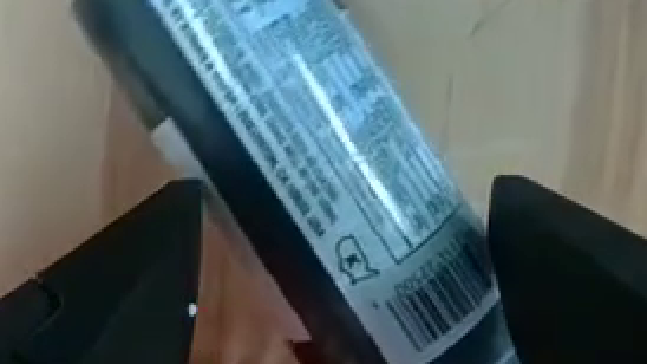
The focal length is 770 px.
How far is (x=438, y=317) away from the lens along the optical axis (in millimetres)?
99

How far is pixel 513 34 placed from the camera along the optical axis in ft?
0.421

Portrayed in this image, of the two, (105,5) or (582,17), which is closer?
(105,5)

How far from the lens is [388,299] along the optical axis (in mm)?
98

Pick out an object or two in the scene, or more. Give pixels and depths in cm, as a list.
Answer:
- white label (293,152): 9.5 cm

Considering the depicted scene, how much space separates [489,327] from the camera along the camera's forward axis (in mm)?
102

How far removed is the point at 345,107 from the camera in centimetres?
9.8

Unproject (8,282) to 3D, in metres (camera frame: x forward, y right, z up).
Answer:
(0.144, -0.059, -0.019)

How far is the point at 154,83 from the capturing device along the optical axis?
9.6 centimetres

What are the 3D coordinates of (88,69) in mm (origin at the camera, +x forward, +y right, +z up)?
(136, -43, 20)

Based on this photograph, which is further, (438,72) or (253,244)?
(438,72)

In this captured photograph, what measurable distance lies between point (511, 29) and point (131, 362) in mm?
86

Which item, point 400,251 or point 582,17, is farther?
point 582,17

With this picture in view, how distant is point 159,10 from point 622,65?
0.257 feet

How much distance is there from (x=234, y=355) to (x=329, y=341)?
46mm

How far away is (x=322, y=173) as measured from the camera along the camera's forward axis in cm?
9.6

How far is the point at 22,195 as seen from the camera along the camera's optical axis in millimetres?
141

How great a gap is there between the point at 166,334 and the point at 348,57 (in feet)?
0.136
